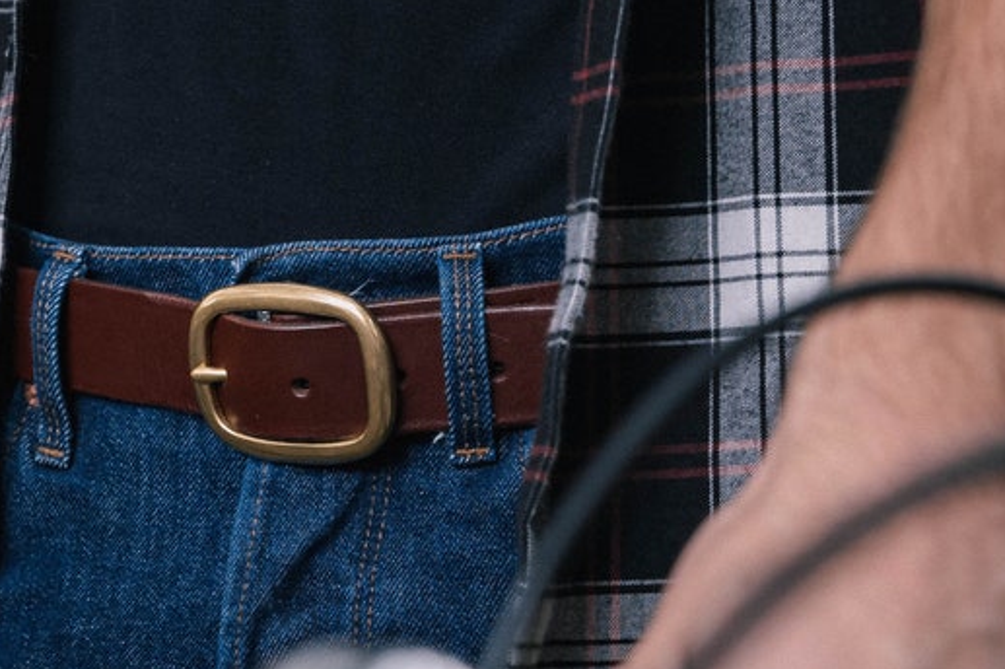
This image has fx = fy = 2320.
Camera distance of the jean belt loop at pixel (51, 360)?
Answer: 72.3 centimetres
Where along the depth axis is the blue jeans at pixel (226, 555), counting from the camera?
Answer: 68.9 centimetres
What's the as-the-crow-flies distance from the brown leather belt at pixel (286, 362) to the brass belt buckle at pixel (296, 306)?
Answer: 1.7 centimetres
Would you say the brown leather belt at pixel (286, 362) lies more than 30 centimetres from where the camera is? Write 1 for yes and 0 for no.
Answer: 1
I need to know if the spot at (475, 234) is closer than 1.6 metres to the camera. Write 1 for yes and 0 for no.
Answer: 1
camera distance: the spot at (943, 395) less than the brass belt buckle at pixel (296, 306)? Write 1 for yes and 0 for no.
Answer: 1
